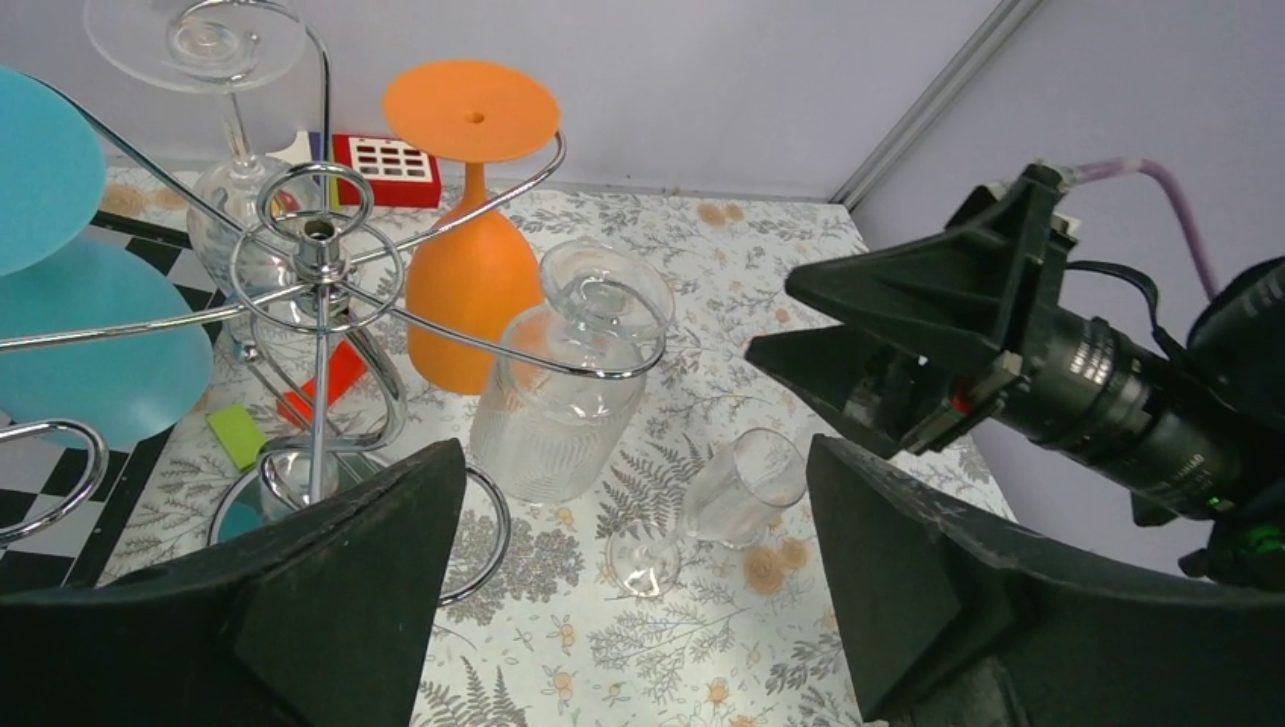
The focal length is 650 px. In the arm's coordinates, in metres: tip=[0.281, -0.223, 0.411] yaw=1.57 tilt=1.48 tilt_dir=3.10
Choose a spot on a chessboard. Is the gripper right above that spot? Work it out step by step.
Chessboard: at (59, 556)
Spot straight below the gripper: (422, 690)
Offset right in the image ≈ -0.229 m
Offset up in the image ≈ 0.058 m
Image right, in the arm's axes = (cos(yaw), sin(yaw)) = (cos(1.57), sin(1.57)) = (0.001, 1.000)
Image up, in the arm's axes = (-sin(yaw), cos(yaw)) = (-1.000, 0.001)
Move = offset right · image right + offset up · image up = -0.229 · (0.001, 1.000) + 0.058 · (-1.000, 0.001) = (-0.058, -0.229) m
Target = tip + move = (0.281, -0.223) + (-0.058, -0.229) = (0.223, -0.452) m
Length of the move = √((-0.058)² + (-0.229)²) = 0.236 m
Lined up (within 0.02 m)? 0.236 ≥ 0.02, so no
